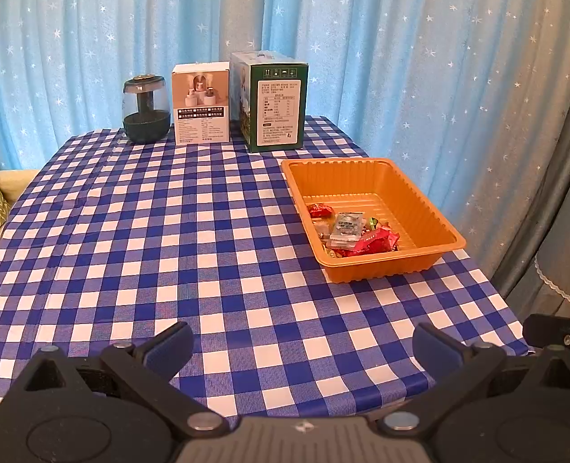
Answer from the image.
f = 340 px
Depth estimate for the spot at column 204, row 340, please. [inches] 14.2
Is the distance from the camera to the orange plastic tray at column 429, row 215 smaller than the distance from the camera to the green box at column 274, row 100? Yes or no? Yes.
Camera-to-white box at column 201, row 102 range, in inches? 28.8
The spot at column 409, row 279 is how far from the camera, in inches? 17.7
Is distance camera to the spot at column 383, row 164 smaller than 10 inches? Yes or no? No.
Tell me if the spot at column 54, row 244 is farther away than the spot at column 38, row 176. Yes or no? No.
Looking at this photo, what's the depth of the spot at column 306, row 38, in inches? 34.1
